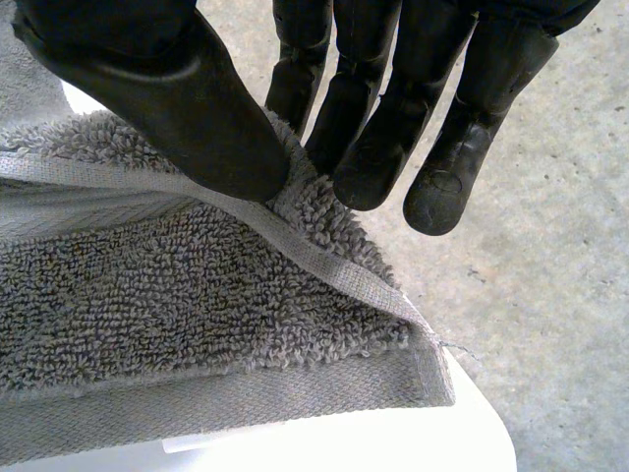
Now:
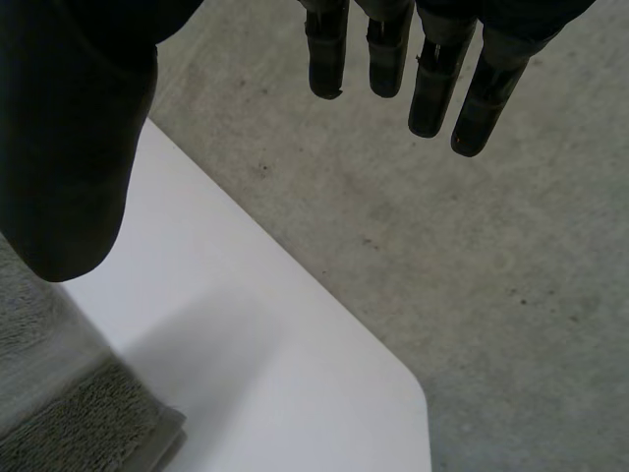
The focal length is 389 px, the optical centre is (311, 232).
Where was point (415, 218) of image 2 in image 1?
[533, 256]
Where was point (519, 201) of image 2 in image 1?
out of view
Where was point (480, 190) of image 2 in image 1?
[619, 237]
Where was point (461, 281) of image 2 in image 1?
[577, 333]
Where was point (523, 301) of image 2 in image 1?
out of view
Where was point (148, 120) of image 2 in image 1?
hidden
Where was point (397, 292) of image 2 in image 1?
[498, 331]
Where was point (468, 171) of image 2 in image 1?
[608, 214]
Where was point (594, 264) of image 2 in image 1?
out of view
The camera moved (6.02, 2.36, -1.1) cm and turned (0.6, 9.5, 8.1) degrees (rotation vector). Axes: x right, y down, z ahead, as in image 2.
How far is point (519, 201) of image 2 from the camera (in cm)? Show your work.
Same point in image 1: out of view, so can't triangulate
Depth ≈ 54.8 cm
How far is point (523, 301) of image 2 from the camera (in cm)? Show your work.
Same point in image 1: out of view, so can't triangulate
Depth ≈ 57.9 cm
